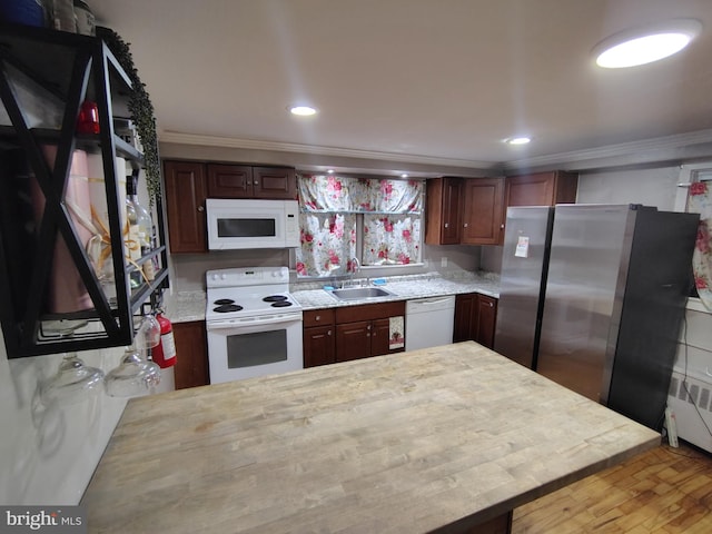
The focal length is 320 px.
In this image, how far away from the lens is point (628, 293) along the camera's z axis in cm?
207

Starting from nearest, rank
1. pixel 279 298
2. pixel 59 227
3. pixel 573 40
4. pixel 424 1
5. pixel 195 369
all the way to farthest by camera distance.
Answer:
pixel 59 227, pixel 424 1, pixel 573 40, pixel 195 369, pixel 279 298

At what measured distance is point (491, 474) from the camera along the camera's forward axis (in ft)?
2.86

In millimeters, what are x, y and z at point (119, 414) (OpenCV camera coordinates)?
(-802, 500, 1082)

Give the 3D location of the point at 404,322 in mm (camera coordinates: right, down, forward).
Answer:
(486, 553, 3205)

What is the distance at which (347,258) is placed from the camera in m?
3.60

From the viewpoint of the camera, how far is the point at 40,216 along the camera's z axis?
591 mm

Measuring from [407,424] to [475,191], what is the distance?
303 centimetres

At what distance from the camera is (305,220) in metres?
3.34

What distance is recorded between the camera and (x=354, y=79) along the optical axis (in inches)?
53.6

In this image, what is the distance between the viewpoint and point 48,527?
615 mm

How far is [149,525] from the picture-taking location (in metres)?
0.71

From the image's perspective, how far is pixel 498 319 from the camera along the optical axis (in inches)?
120

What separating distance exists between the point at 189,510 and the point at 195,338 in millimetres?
1946

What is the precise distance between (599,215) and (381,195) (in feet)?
6.76

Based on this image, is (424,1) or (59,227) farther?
(424,1)

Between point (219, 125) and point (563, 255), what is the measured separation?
2614mm

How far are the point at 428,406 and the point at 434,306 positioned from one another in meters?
2.20

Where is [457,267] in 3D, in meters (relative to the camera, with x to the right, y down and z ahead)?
(1.34, 0.01, 4.18)

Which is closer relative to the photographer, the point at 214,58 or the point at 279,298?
the point at 214,58

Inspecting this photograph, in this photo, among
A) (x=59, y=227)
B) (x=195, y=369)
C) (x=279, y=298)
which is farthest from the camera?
(x=279, y=298)

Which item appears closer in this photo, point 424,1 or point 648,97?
point 424,1

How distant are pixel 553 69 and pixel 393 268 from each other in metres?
2.74
